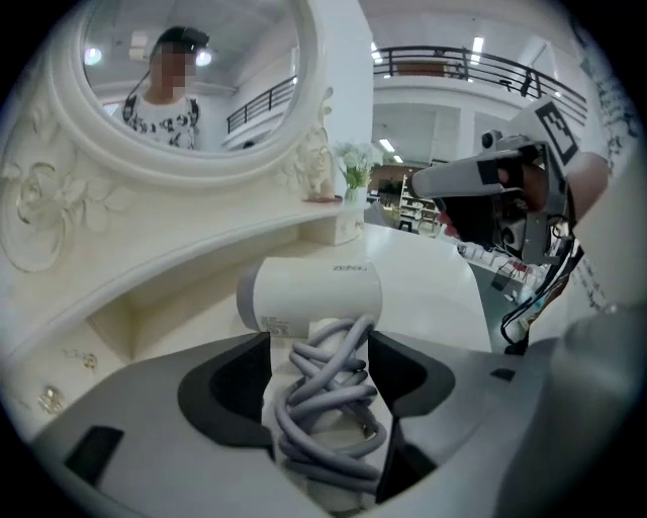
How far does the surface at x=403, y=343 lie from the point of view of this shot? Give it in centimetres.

It's 6.0 cm away.

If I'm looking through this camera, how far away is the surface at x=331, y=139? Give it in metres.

Roughly 0.395 m.

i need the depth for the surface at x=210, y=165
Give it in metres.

Depth: 0.171 m.

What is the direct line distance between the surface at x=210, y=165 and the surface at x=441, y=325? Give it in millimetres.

The distance is about 378 mm.

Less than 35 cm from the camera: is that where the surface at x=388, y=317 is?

Yes

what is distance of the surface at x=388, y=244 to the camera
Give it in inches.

Around 15.3 in.

